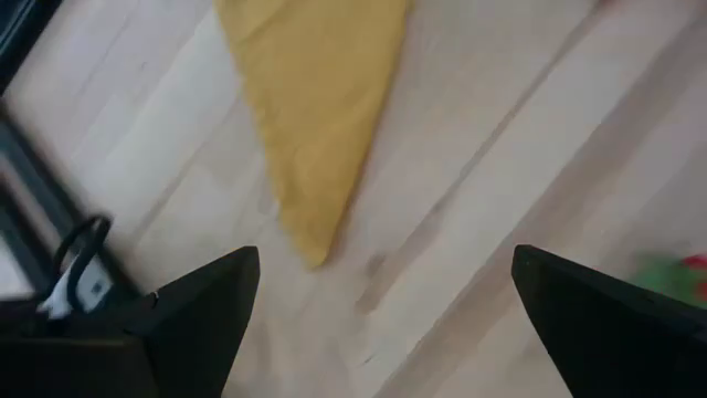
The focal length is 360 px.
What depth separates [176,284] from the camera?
0.257ft

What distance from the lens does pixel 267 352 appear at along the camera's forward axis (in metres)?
0.25

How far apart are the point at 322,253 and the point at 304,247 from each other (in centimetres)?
1.5

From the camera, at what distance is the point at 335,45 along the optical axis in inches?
10.65

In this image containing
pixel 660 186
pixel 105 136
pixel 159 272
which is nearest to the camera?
pixel 660 186

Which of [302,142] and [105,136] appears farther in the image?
[105,136]

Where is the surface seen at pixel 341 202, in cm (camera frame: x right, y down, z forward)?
(-1.0, 0.0, 24.0)

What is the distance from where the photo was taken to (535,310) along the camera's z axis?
0.10 m

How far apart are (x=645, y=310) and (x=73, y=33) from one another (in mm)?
537

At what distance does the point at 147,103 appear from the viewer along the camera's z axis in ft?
1.10

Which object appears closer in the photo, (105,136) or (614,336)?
(614,336)

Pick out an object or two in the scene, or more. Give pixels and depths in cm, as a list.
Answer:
- cloth (315,100): 26.6 cm

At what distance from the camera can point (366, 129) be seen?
24.6 centimetres

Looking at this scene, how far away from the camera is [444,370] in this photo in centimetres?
21.3

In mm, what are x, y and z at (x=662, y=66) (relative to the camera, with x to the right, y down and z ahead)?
(173, -77, 200)

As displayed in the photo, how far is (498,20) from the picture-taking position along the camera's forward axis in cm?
23.6

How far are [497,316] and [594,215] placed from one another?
0.08 metres

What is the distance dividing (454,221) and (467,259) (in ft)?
0.08
